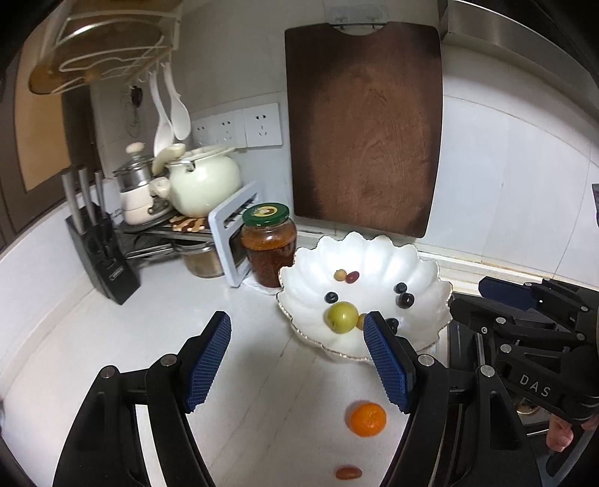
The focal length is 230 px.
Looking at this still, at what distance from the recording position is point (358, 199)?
0.407 meters

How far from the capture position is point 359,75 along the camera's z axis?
278 mm

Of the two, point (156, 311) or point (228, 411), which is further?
point (156, 311)

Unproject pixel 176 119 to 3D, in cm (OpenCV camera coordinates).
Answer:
(-25.5, -28.5, 37.8)

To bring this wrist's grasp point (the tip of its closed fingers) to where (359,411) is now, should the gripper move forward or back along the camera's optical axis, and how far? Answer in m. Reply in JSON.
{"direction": "forward", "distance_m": 0.084}

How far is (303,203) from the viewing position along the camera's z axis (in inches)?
18.09

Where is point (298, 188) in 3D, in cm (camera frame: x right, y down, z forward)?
(0.4, -13.0, 44.6)

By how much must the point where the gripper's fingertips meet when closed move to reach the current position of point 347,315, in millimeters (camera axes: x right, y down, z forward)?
(74, 54, 190)

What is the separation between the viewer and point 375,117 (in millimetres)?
312

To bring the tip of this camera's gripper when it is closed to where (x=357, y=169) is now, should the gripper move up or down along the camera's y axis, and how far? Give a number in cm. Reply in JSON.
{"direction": "up", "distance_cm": 18.4}

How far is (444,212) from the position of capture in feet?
1.226

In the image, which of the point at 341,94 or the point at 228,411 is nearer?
the point at 228,411

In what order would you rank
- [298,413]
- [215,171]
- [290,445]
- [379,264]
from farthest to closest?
[379,264], [215,171], [298,413], [290,445]

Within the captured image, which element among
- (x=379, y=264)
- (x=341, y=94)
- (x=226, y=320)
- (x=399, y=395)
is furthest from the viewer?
(x=379, y=264)

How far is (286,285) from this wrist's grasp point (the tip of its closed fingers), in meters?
0.241

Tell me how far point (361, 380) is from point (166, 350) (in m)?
0.324

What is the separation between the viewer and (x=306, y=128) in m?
0.370

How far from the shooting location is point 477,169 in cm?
29.8

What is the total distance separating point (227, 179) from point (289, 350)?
33.0 centimetres

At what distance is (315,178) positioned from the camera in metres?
0.419

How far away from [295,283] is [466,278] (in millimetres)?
373

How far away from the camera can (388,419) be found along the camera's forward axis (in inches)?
8.77

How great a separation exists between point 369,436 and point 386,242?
35.4 cm

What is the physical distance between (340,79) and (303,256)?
32.5cm

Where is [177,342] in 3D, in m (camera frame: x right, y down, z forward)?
(-0.210, 0.156, 0.345)

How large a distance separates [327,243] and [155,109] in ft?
1.717

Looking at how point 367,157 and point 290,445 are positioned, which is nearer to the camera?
point 290,445
